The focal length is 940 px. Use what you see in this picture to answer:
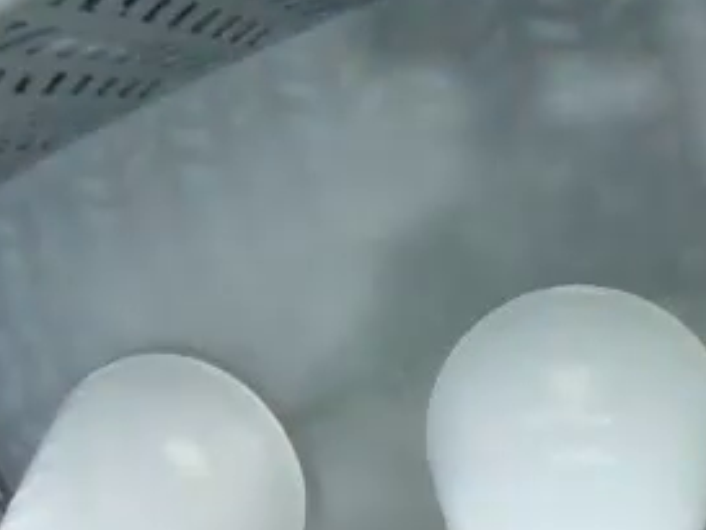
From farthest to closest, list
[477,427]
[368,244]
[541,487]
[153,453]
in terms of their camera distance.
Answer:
[368,244] → [153,453] → [477,427] → [541,487]

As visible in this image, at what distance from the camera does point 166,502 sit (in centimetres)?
23.0

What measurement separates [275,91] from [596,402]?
0.13 m

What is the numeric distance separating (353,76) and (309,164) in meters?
0.03

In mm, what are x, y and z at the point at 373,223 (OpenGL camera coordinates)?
(6, 12, -260)

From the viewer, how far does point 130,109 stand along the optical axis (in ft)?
0.88

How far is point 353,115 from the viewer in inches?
10.13

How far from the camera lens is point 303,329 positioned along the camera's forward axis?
0.27 metres

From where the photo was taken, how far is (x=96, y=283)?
284mm

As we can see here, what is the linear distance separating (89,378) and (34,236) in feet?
0.16

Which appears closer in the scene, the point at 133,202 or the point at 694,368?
the point at 694,368

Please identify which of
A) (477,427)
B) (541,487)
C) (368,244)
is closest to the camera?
(541,487)

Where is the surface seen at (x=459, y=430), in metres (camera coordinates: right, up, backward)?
(0.024, -0.038, -0.211)

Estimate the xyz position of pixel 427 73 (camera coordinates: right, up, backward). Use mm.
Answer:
(19, 52, -251)

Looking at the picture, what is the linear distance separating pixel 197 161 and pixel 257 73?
0.100 ft

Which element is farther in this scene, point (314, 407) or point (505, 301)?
point (314, 407)

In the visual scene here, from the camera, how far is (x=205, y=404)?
0.26 m

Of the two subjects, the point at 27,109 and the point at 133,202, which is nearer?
the point at 27,109

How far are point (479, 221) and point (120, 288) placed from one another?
11.1 cm

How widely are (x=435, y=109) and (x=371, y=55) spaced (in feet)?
0.08

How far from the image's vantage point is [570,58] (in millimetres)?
241

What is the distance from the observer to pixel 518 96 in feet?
0.81

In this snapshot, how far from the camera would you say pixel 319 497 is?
27.7cm
